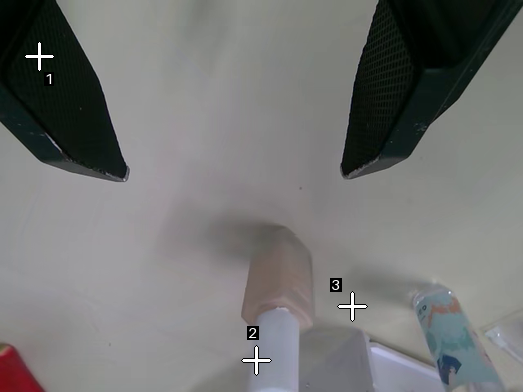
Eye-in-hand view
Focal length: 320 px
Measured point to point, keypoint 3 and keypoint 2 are 130 mm apart.
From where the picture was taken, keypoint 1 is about 63 mm away.
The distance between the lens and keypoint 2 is 157 mm.
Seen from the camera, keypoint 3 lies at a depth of 262 mm.
